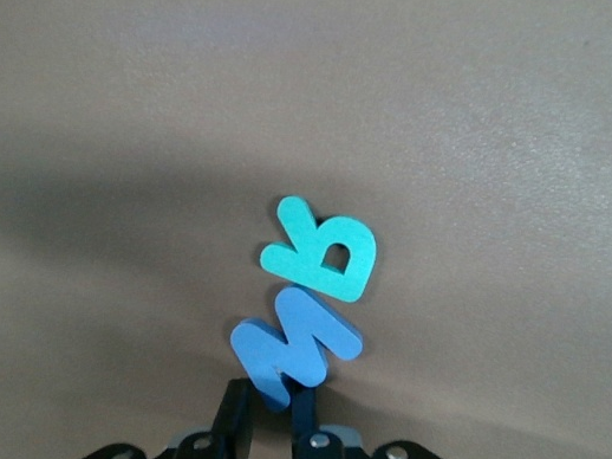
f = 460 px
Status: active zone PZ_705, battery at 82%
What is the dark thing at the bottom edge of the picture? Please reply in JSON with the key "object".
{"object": "robot gripper"}

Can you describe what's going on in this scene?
Two chunky toy letters, one teal and one blue, lie close together on a plain greyish-brown surface. The dark fingers of a gripper reach in from the bottom edge, right by the blue letter. Soft shadows fall across the left side of the surface.

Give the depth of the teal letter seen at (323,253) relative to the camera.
14.2 centimetres

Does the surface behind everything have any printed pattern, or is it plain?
Plain, with a slight sheen

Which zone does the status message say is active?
PZ_705

